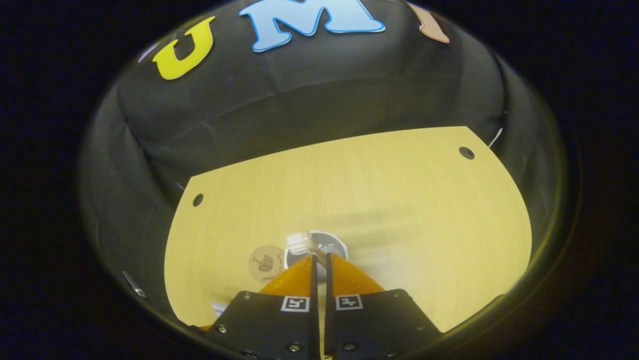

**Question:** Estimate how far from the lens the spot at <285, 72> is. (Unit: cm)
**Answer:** 30.2 cm.

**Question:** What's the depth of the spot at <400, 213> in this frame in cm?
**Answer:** 27.3 cm.

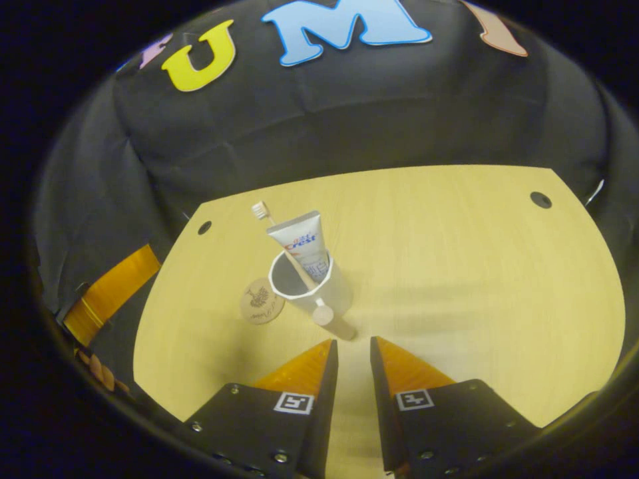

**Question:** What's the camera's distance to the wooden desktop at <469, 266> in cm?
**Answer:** 24.6 cm.

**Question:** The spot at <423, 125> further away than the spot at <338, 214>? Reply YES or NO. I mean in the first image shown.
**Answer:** YES.

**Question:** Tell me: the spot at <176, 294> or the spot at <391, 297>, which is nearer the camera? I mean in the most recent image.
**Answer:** The spot at <391, 297>.

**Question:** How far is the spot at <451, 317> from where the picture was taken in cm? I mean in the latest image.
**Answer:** 20.9 cm.

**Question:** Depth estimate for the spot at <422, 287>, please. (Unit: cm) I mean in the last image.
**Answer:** 25.5 cm.

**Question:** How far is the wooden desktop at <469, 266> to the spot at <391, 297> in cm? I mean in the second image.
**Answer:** 12.2 cm.

